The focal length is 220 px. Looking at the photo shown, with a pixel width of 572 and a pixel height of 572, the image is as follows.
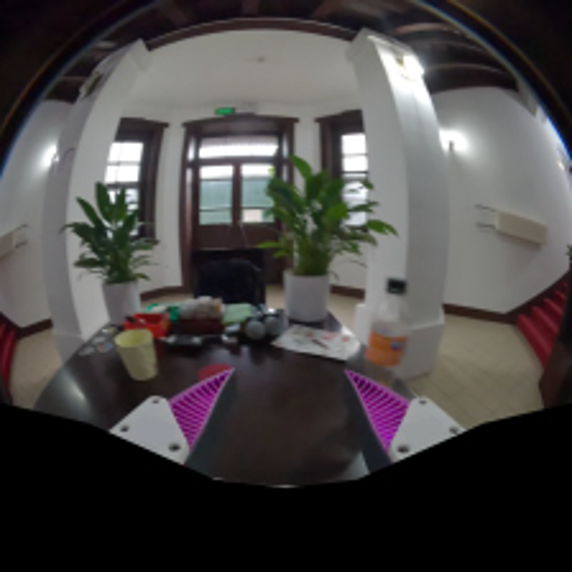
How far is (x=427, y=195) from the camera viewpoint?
42.51 inches

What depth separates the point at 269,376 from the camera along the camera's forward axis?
0.487 m

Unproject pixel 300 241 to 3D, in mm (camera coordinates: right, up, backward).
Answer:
(43, 148, -753)

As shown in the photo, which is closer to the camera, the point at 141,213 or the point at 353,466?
the point at 353,466

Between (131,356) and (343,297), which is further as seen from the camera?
(343,297)

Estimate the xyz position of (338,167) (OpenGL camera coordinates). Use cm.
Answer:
(83.6, 193.1, -324.0)

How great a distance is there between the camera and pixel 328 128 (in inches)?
115.85

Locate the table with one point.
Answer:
(103, 384)

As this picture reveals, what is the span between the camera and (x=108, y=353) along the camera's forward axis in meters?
0.486

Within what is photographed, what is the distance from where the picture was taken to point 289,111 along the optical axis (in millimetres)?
2883

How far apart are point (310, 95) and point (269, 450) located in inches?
155.54

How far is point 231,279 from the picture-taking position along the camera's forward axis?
1.189m

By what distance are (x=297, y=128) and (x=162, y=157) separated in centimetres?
229.8

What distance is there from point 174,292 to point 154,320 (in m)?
3.210

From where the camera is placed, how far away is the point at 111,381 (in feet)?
1.221

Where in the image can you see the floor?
[486, 358]

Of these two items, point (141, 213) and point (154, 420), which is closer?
point (154, 420)

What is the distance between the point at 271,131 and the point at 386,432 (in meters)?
4.237

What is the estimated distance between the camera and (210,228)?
363.8 cm
